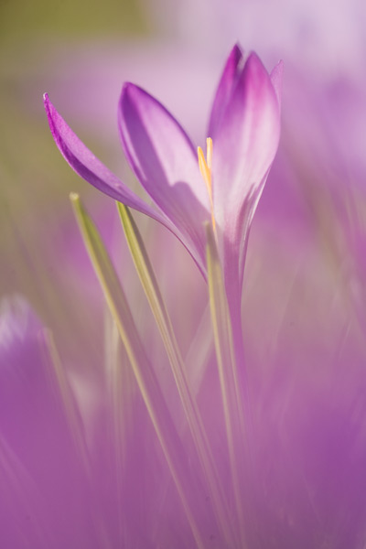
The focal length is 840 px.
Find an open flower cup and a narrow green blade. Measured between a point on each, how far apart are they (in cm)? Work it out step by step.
Open flower cup: pixel (188, 173), depth ≈ 15.4 cm
Narrow green blade: pixel (225, 371), depth ≈ 14.4 cm
Gap in the image plane ≈ 3.6 cm
Depth gap = 15.4 - 14.4 = 1.0 cm
Total distance = sqrt(gap in the image plane^2 + depth gap^2) = sqrt(3.6^2 + 1.0^2) = 3.7 cm
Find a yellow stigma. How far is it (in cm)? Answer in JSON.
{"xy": [207, 173], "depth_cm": 15.8}
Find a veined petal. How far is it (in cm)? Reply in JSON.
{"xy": [243, 154], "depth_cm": 14.2}
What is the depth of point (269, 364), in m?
0.190
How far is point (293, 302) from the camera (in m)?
0.207
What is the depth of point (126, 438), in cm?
17.2
